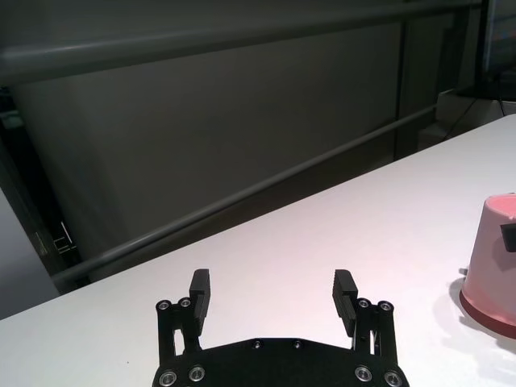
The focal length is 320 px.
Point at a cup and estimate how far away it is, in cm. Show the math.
Pixel: (491, 258)
Endpoints: (487, 198), (487, 327)
Span in the image = 327 - 198 = 129 px
Physical span ≈ 10.3 cm
Depth = focal length * physical span / span in the image = 320 * 10.3 / 129 = 25.6 cm
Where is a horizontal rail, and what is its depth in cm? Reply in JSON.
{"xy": [266, 181], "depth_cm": 81.1}
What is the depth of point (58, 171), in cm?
69.6
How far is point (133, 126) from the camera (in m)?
0.747
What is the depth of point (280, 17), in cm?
89.5
